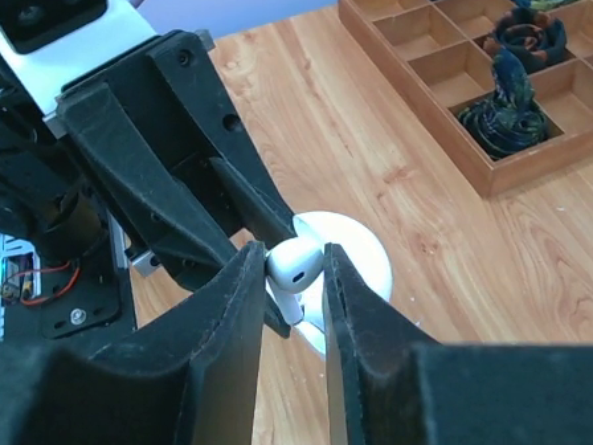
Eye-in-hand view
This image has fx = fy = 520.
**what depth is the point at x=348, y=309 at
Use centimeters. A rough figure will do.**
About 10 centimeters from the camera.

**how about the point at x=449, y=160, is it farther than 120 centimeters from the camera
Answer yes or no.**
no

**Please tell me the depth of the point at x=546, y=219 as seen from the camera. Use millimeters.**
Around 482 millimeters.

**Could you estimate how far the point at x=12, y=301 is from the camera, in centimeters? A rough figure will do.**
The camera is 50 centimeters from the point at x=12, y=301.

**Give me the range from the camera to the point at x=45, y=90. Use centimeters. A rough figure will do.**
It's roughly 21 centimeters from the lens.

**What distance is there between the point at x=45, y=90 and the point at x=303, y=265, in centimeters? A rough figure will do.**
Straight line: 14 centimeters.

